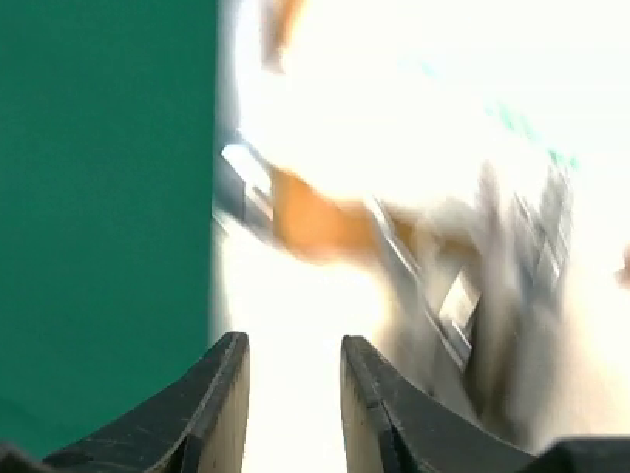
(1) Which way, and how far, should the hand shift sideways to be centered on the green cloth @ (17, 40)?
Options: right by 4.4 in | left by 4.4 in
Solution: left by 4.4 in
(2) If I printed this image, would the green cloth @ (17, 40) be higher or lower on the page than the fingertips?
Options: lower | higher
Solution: higher
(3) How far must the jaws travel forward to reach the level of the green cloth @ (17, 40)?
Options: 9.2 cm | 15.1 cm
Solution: 15.1 cm
